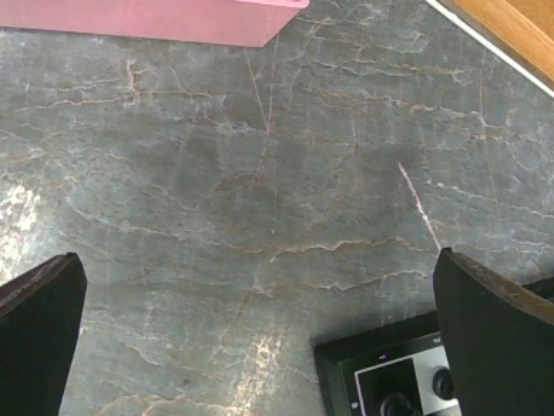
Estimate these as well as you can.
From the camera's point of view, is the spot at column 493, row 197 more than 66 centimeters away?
No
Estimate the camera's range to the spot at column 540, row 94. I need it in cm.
36.0
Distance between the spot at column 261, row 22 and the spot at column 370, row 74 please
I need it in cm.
8.9
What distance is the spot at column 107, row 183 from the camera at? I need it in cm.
29.6
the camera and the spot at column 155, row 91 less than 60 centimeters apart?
Yes
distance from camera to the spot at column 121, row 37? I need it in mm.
297
